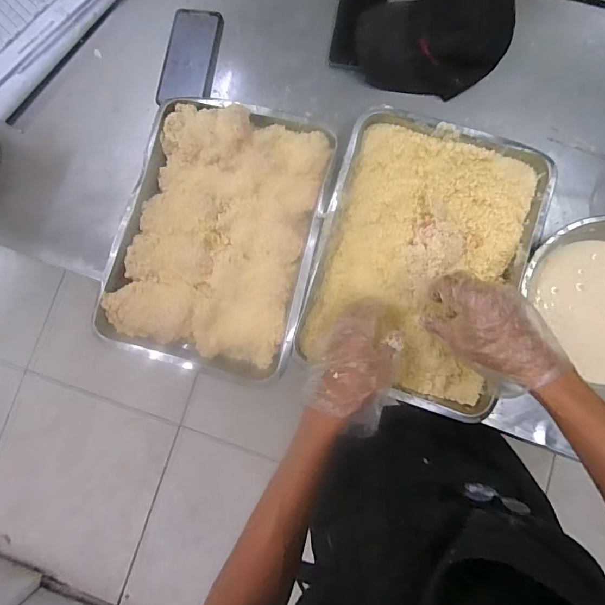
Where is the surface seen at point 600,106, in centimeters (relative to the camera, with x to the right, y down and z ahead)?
(44.7, -29.5, 58.3)

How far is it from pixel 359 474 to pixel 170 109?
1.855 feet

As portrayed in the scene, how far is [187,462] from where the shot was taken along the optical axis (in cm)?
150.0

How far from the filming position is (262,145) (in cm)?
57.5

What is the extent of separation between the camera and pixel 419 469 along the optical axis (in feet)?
1.719

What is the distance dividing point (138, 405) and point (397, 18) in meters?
1.434

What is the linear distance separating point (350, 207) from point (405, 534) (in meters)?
0.411

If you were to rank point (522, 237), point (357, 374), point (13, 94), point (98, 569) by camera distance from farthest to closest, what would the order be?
1. point (98, 569)
2. point (13, 94)
3. point (522, 237)
4. point (357, 374)

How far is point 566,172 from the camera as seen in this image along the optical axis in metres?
0.579

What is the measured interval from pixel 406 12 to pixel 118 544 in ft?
6.283

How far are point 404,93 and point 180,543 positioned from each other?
5.133ft

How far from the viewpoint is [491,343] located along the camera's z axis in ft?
1.368

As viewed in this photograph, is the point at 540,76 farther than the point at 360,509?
Yes

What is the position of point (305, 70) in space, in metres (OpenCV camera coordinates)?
(0.005, -0.385, 0.639)

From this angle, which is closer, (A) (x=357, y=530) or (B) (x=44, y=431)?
(A) (x=357, y=530)

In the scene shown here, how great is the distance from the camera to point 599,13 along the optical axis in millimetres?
579

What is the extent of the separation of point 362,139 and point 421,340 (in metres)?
0.299

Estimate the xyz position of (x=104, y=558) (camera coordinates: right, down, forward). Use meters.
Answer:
(-0.743, 0.949, 1.631)

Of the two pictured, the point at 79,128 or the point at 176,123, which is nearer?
the point at 176,123

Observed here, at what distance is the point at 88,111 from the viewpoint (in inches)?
25.61

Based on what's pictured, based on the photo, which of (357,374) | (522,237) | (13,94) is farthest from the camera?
(13,94)

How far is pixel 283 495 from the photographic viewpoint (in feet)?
1.414

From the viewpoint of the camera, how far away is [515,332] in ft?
1.360
